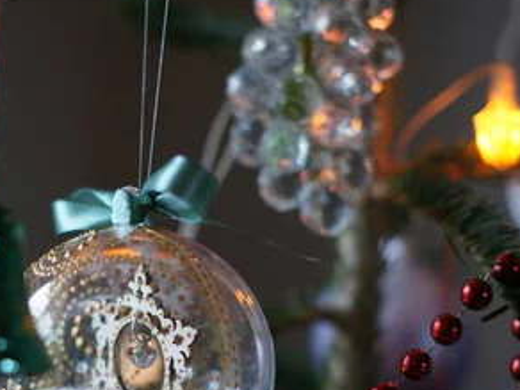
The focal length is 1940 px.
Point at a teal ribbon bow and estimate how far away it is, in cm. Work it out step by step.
Location: (136, 205)
Edges: (56, 219), (216, 182)
Apparent size = √((216 − 56)² + (219 − 182)²) = 164 px
Physical size ≈ 4.9 cm
Depth = focal length × physical size ÷ apparent size = 1940 × 4.9 ÷ 164 = 58.0 cm
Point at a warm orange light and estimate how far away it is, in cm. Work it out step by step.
Location: (501, 132)
Edges: (501, 98), (501, 168)
Apparent size = 168 − 98 = 70 px
Physical size ≈ 2.5 cm
Depth = focal length × physical size ÷ apparent size = 1940 × 2.5 ÷ 70 = 69.3 cm
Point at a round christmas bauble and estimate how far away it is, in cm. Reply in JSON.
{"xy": [138, 373], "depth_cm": 54.5}
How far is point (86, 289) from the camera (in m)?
0.55
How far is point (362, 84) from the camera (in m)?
0.67
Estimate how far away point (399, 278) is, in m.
0.84
